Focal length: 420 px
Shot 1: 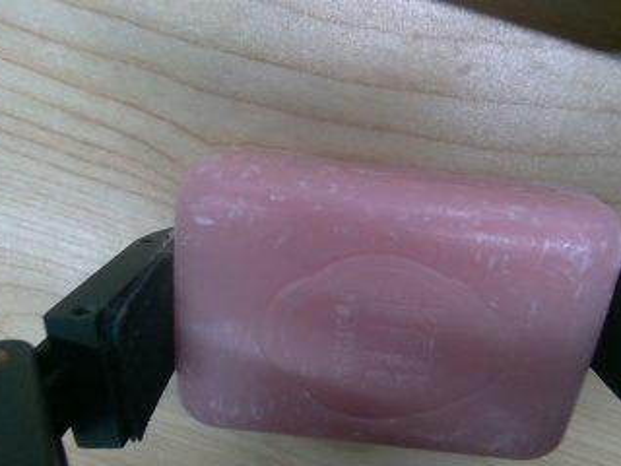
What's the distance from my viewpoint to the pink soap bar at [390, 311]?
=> 6.6 cm
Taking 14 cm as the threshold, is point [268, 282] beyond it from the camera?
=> no
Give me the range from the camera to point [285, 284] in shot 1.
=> 6.7 cm
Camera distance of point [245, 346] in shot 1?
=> 7.2 cm
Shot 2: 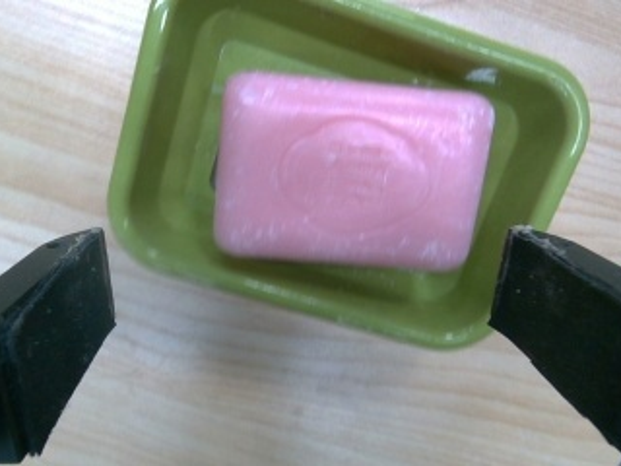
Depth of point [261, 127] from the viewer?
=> 10.9 cm
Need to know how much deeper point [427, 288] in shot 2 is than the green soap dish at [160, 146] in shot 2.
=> 2.9 cm
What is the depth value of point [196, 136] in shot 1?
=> 9.5 cm
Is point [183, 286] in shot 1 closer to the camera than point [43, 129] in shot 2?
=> yes
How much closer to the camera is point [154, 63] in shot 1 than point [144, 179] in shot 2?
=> 3.0 cm
